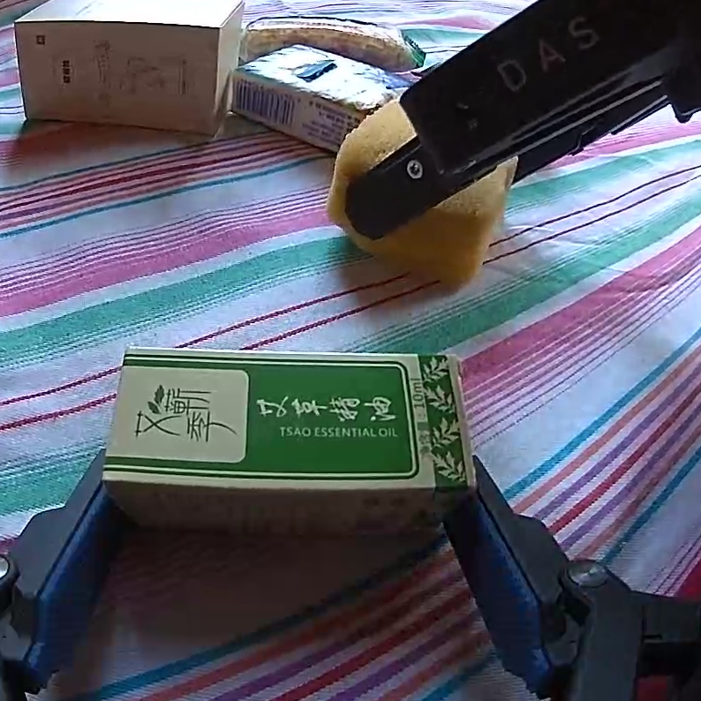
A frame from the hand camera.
1. At which pixel can you see the green essential-oil box, and how far away, in metres?
(291,442), 0.10 meters
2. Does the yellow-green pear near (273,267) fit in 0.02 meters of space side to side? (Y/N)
This image doesn't seem to have a yellow-green pear in it.
